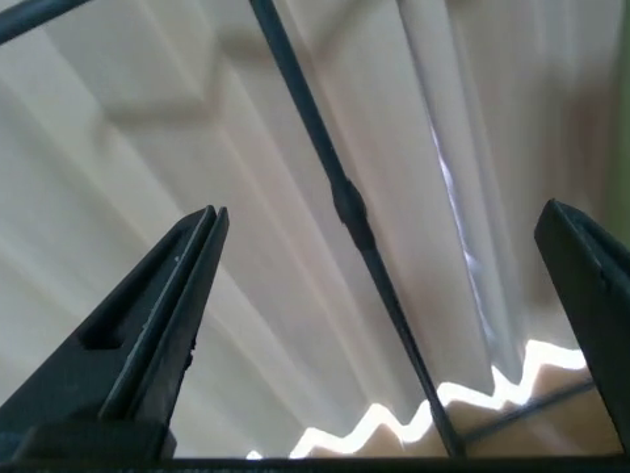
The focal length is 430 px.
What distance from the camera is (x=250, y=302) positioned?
806 mm

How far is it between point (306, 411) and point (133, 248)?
587 mm

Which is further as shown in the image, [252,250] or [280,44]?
[252,250]

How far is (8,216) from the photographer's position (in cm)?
64.1

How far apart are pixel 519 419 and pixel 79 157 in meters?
1.08

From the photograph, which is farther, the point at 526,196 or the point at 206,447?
the point at 206,447

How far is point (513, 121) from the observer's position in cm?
67.5

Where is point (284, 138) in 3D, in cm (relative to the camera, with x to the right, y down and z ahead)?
(-4.4, -14.4, 63.7)

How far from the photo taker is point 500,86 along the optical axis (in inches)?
24.88

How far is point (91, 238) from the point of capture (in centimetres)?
67.8

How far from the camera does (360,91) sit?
0.62 m

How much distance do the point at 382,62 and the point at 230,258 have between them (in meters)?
0.40

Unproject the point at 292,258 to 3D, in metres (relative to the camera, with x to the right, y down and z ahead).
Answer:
(-0.038, 0.038, 0.750)

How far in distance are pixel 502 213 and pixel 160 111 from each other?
593 mm

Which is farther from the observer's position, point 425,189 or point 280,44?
point 425,189

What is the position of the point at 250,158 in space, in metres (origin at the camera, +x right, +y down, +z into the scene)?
(-0.094, -0.115, 0.643)

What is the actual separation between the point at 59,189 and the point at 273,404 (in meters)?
0.63

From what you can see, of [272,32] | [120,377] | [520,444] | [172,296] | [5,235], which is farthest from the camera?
[520,444]

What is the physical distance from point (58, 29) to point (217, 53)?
0.587 ft

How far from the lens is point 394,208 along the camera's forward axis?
2.421ft

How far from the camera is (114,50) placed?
537 millimetres

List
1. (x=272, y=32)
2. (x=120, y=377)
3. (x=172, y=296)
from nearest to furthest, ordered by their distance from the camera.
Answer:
(x=120, y=377)
(x=172, y=296)
(x=272, y=32)

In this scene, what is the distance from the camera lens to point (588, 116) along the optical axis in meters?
0.69
